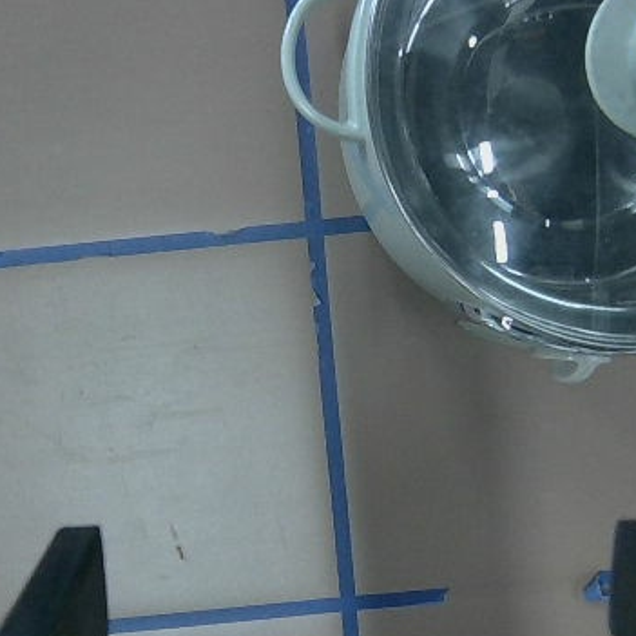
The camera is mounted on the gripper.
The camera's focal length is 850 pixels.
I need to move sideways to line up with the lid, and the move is 10.8 centimeters to the right.
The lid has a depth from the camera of 32.9 centimeters.
